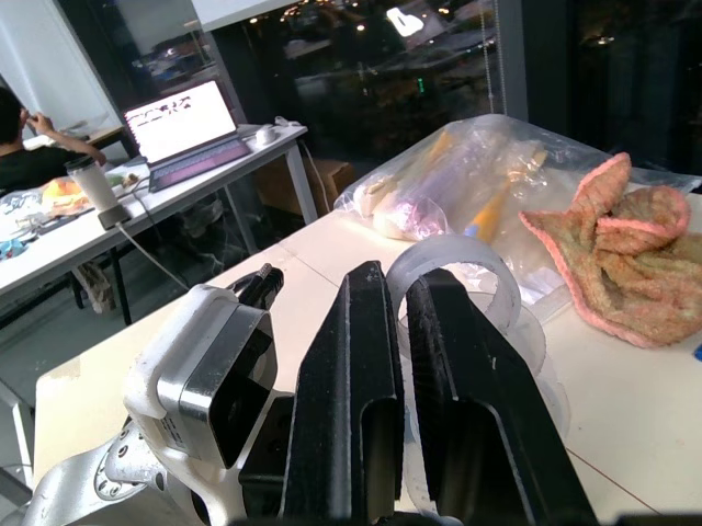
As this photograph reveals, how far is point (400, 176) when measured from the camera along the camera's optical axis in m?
0.669

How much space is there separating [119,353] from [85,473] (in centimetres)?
47.0

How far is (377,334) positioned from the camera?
0.229 feet

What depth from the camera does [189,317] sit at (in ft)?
0.428

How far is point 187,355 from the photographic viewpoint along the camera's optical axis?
0.123m

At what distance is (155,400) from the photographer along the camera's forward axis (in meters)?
0.116

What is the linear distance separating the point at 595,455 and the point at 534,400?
319 millimetres

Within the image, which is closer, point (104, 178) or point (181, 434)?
point (181, 434)

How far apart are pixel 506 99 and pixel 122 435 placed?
3.659 feet

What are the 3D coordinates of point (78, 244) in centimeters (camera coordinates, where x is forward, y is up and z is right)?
(114.5, 4.0, -70.9)

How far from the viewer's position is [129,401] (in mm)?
117

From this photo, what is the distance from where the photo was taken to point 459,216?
0.565 meters

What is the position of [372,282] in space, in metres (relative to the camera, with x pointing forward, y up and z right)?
(0.084, -0.004, 0.005)

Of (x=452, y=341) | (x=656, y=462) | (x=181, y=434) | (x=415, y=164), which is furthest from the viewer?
(x=415, y=164)

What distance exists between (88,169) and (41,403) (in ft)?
2.904

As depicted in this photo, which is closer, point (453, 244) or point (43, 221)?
point (453, 244)

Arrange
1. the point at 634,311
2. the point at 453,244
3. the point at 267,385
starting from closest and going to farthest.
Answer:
1. the point at 453,244
2. the point at 267,385
3. the point at 634,311

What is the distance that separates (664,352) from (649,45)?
2.913 feet

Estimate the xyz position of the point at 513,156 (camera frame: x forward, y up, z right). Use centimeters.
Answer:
(64.1, 15.3, 24.6)

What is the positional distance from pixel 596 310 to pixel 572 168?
0.885ft

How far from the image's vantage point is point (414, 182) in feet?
2.073

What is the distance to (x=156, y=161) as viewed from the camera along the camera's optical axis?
5.083ft

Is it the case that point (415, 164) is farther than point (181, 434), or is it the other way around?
point (415, 164)
